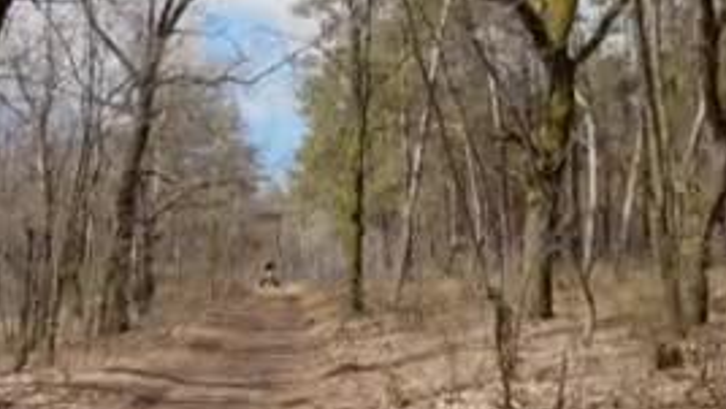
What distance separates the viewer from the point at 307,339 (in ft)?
81.9

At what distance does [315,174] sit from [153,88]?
14.7m

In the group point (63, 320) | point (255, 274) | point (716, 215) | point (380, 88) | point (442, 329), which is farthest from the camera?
point (255, 274)

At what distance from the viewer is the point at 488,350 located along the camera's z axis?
49.6 ft

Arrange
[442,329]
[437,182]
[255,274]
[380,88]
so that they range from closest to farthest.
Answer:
[442,329] < [380,88] < [437,182] < [255,274]

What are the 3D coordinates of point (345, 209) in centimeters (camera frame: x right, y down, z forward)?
(-63, 20, 3594)

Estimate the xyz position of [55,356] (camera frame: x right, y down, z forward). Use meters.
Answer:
(-5.66, 2.79, 19.13)

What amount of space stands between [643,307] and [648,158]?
4.89 metres

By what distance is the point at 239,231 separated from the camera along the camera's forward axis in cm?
6141

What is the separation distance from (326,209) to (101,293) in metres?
19.7

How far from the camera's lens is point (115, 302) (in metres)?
25.3

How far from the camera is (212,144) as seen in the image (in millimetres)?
44202

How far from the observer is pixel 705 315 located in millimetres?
11845

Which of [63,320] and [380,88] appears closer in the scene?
[63,320]

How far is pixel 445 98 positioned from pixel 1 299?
48.1 ft

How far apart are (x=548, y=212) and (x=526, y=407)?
4.08 metres

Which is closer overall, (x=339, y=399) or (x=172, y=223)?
(x=339, y=399)

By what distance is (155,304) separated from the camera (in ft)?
115

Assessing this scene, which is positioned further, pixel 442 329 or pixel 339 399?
pixel 442 329

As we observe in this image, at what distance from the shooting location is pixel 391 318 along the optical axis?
2375 cm

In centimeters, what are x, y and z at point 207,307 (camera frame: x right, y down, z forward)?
(-573, 378, 3874)

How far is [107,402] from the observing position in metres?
13.7

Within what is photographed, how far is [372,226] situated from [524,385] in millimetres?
35925
